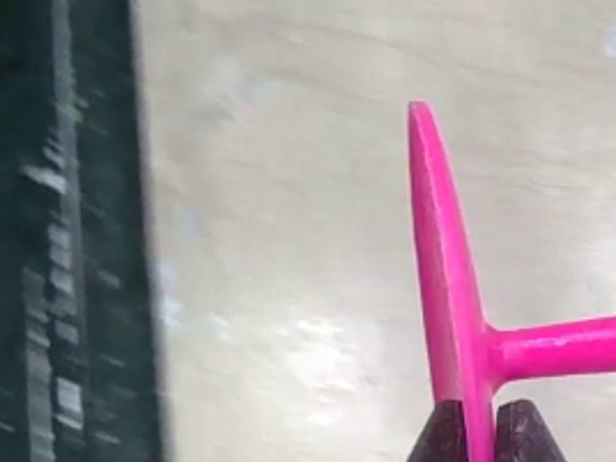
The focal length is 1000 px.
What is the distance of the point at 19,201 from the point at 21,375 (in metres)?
0.058

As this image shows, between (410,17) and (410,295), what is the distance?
11.0 centimetres

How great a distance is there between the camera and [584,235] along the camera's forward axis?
13.62 inches

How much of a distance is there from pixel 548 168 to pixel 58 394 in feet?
0.593

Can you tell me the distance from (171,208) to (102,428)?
7.6cm

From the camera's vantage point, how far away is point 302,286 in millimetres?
336

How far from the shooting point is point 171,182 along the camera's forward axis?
34.9 cm

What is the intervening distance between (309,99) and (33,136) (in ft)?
0.299

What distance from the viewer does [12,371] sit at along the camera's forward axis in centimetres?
31.8

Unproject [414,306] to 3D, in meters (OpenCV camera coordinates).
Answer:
(0.036, 0.025, 0.333)

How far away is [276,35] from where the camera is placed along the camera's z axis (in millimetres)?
373

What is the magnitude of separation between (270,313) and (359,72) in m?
0.097

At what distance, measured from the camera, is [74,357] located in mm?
322

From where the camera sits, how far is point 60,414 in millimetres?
314

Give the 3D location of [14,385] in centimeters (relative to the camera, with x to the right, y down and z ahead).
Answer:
(-8.6, 4.7, 31.7)

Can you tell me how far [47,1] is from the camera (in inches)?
14.64

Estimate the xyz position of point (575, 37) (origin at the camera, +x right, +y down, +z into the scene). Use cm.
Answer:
(10.3, -7.4, 37.9)

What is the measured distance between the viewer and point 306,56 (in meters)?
0.370
